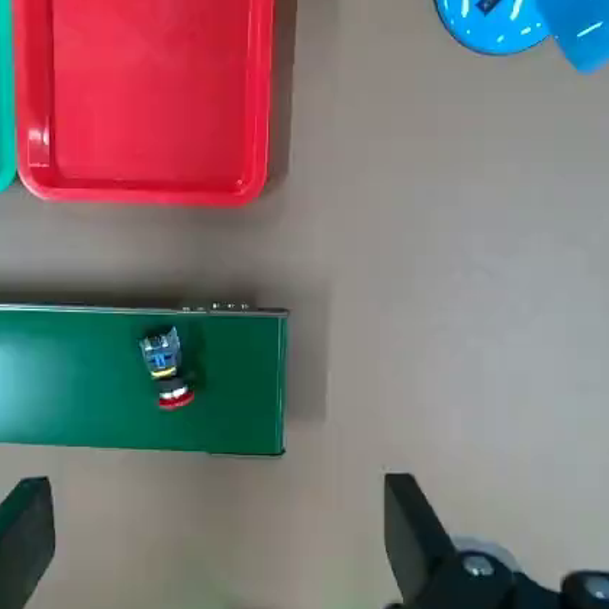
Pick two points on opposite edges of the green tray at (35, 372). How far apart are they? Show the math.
Physical span ≈ 14.9 cm
Opposite edges: (34, 443), (37, 306)
Apparent span = sqrt((37 - 34)^2 + (443 - 306)^2) = 137 px
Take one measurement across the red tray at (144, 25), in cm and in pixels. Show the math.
Physical span ≈ 26.0 cm
Opposite edges: (16, 68), (270, 68)
Apparent span = 270 - 16 = 254 px
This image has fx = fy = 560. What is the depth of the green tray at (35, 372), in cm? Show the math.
Depth = focal length * physical span / apparent span = 560 * 14.9 / 137 = 60.9 cm
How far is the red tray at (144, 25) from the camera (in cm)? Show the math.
Depth = focal length * physical span / apparent span = 560 * 26.0 / 254 = 57.3 cm
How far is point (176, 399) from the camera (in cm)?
55.9
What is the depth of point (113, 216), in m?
0.627
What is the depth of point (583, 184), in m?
0.603
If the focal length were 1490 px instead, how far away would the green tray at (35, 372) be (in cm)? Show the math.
Depth = focal length * physical span / apparent span = 1490 * 14.9 / 137 = 162.1 cm
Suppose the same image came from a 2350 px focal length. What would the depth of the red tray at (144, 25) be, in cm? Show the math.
Depth = focal length * physical span / apparent span = 2350 * 26.0 / 254 = 240.6 cm
